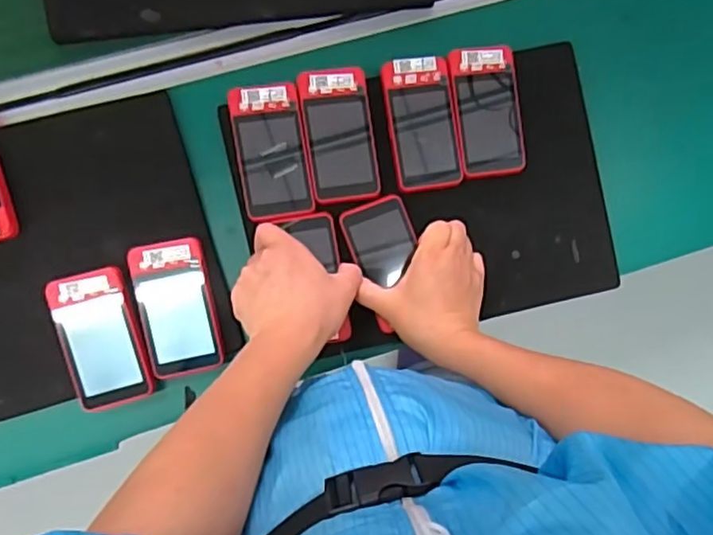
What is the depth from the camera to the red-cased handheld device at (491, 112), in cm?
59.8
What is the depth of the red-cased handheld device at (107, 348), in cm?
56.5
